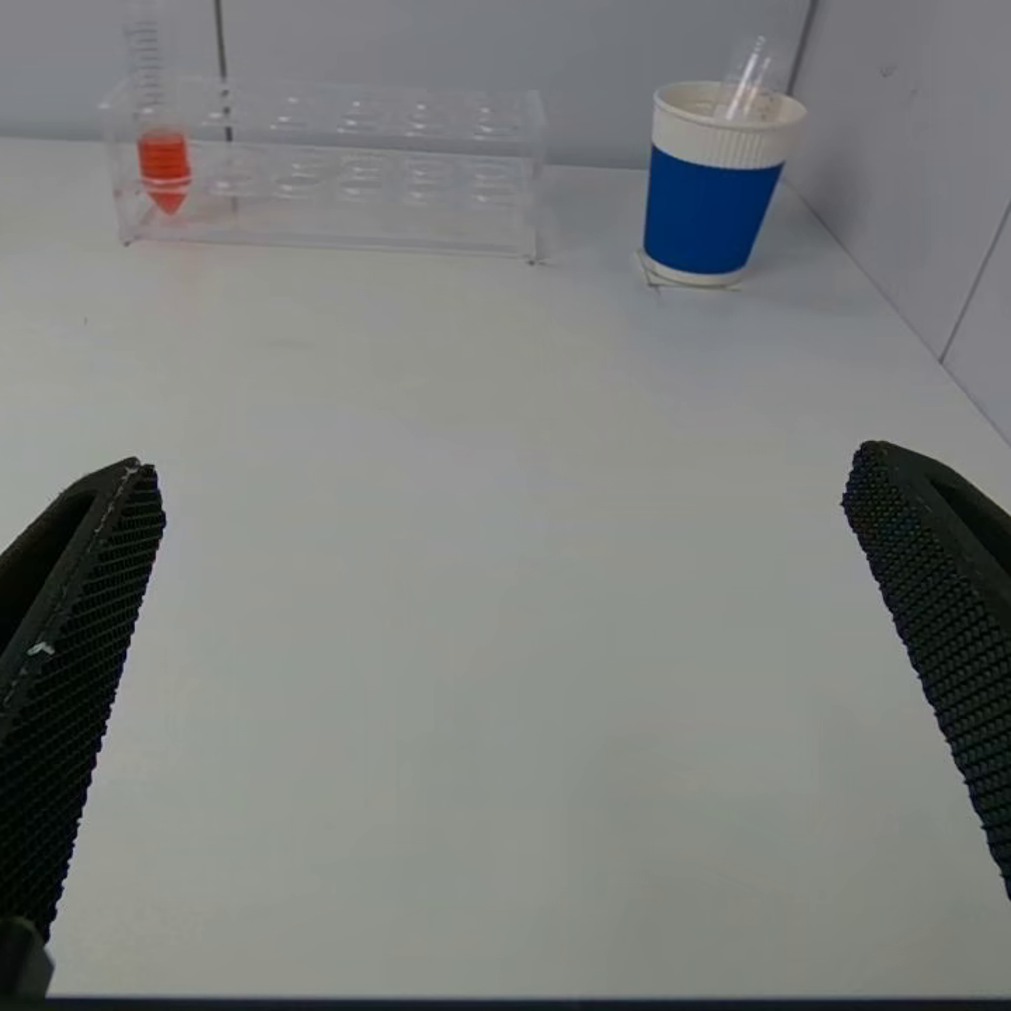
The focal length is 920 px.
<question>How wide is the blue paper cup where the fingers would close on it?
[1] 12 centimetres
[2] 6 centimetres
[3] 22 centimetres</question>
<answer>2</answer>
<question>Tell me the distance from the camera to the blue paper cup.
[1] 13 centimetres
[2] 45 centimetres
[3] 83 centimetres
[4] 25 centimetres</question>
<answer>2</answer>
